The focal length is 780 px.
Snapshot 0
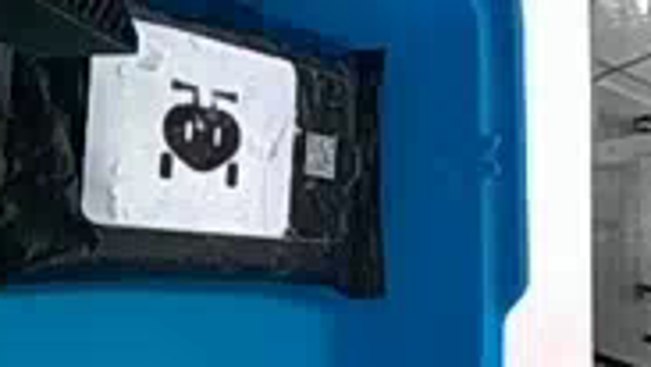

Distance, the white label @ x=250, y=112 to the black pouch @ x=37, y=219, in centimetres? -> 6.9cm.
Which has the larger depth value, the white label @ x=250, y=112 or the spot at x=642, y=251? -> The spot at x=642, y=251.
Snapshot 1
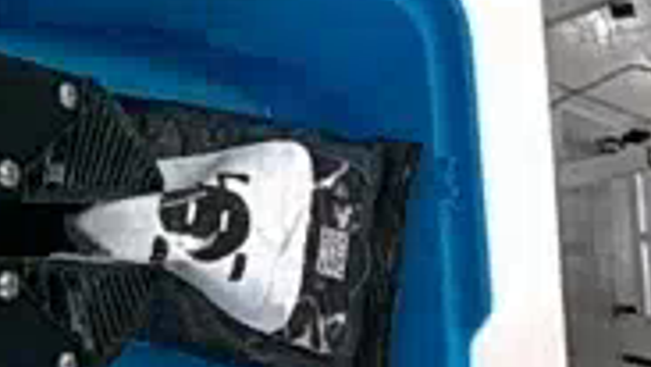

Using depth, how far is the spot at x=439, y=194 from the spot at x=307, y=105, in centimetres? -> 6.7cm.
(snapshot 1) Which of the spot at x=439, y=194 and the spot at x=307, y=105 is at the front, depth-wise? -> The spot at x=439, y=194.
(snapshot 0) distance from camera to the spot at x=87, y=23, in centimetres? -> 16.7cm.
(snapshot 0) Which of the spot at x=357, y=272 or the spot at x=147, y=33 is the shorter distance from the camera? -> The spot at x=147, y=33.
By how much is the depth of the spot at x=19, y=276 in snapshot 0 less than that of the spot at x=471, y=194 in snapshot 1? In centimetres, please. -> 4.9cm.
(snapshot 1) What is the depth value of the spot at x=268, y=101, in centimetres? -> 29.5cm.
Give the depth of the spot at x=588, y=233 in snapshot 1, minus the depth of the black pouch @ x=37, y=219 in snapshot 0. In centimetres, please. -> 180.4cm.
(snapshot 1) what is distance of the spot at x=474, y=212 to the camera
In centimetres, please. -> 25.4cm.
